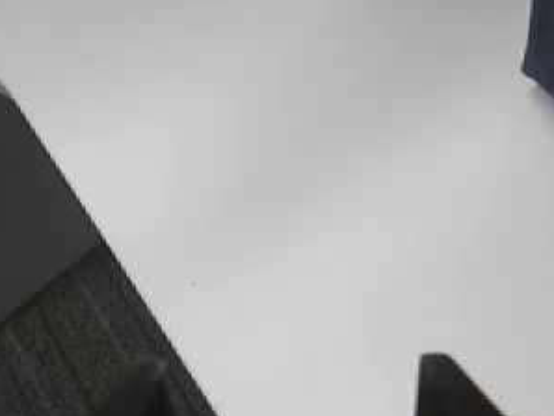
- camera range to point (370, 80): 31.6 cm.
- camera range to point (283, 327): 28.0 cm.
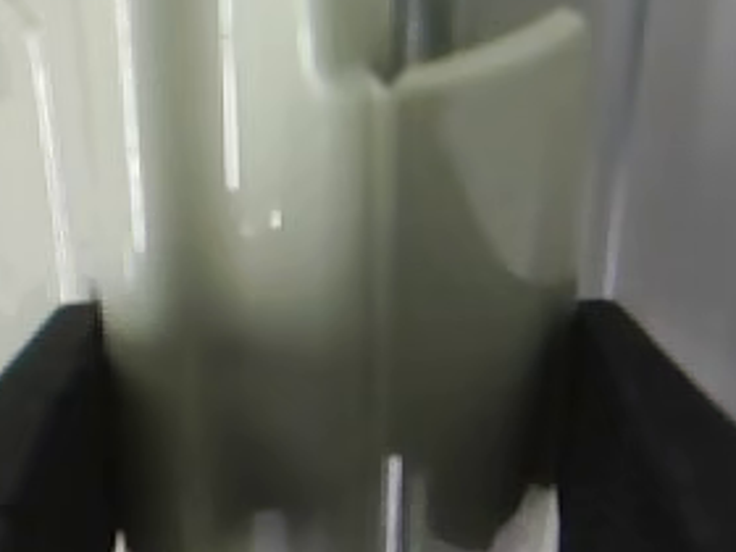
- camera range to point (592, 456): 10.3 cm.
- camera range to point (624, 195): 14.5 cm.
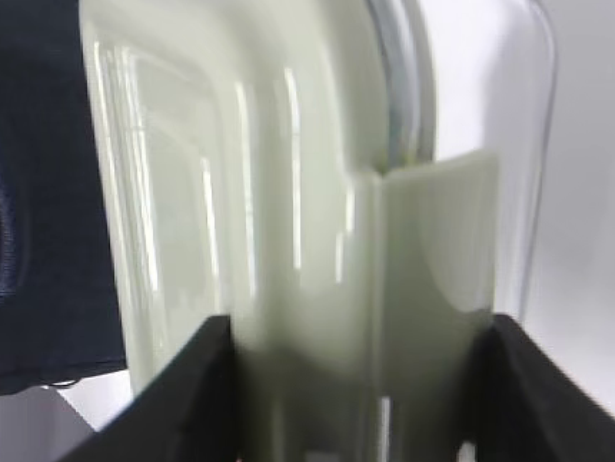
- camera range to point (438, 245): 9.2 cm.
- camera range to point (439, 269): 9.4 cm.
